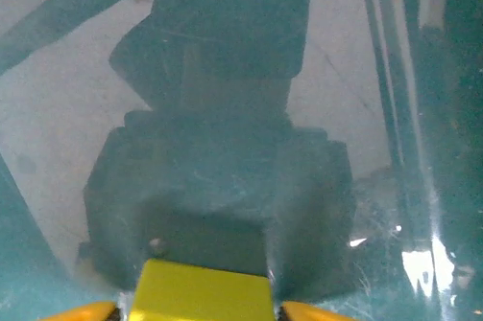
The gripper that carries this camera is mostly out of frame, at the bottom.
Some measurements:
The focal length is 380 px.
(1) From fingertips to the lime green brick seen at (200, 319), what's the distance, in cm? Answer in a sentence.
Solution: The Euclidean distance from the gripper fingertips to the lime green brick seen at (200, 319) is 1.5 cm.
